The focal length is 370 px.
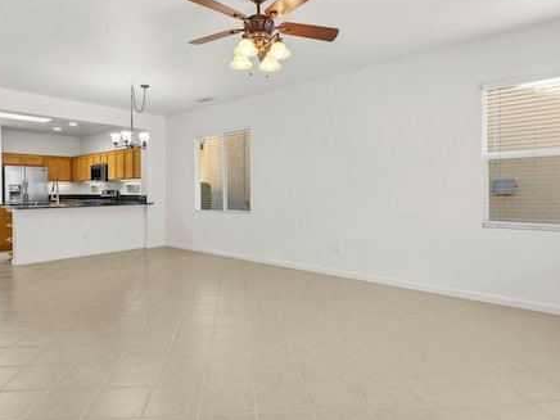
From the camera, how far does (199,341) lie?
2.96m

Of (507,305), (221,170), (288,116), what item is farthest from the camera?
(221,170)

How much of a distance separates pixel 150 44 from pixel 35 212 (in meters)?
3.93

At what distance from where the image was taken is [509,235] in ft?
13.0

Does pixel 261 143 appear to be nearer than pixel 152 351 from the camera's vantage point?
No

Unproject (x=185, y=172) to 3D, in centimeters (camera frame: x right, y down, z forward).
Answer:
(-193, -76, 729)

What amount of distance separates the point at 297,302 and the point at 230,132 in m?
3.65

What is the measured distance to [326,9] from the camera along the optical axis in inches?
126

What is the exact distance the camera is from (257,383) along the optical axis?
7.71 ft

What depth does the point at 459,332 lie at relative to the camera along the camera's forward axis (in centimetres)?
329

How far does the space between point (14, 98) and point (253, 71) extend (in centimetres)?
381

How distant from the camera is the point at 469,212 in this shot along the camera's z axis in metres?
4.18

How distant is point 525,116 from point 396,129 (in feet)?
4.24

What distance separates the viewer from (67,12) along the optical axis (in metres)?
3.05

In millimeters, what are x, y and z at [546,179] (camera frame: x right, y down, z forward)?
(2638, -317, 3858)

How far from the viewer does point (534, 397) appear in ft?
7.55

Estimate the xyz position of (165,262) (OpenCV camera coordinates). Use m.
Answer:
(-1.93, 0.87, 6.02)

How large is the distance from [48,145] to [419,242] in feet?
30.7

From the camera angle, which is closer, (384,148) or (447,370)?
(447,370)

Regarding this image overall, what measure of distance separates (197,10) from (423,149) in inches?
116

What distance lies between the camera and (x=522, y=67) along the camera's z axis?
12.5 ft

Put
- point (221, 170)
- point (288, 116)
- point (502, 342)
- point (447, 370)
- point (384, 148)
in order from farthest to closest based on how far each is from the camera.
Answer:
1. point (221, 170)
2. point (288, 116)
3. point (384, 148)
4. point (502, 342)
5. point (447, 370)

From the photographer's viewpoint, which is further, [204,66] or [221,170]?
[221,170]
